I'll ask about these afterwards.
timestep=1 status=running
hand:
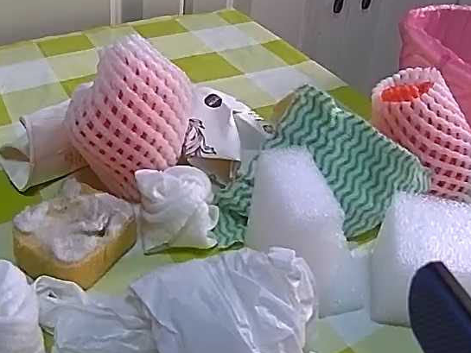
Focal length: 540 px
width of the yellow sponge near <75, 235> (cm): 7.0
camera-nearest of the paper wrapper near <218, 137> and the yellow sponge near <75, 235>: yellow sponge
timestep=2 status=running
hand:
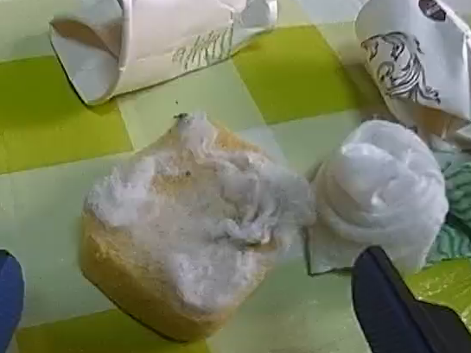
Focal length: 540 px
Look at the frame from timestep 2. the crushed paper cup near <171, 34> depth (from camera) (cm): 20.0
